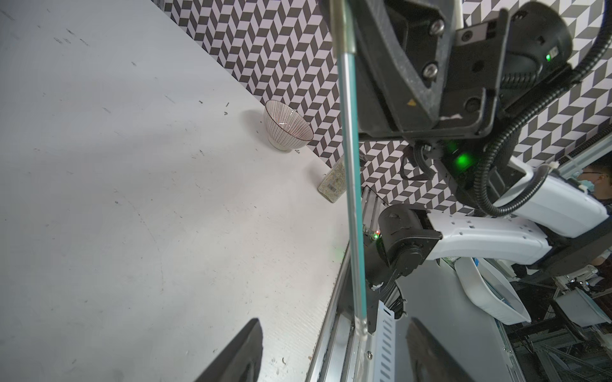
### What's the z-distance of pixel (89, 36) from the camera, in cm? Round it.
33 centimeters

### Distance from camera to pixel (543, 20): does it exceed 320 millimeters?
nope

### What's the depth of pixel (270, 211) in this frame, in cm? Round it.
35 centimeters

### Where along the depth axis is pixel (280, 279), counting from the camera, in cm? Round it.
29 centimeters

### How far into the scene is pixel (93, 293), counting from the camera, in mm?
175 millimeters

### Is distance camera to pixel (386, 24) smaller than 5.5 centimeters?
nope

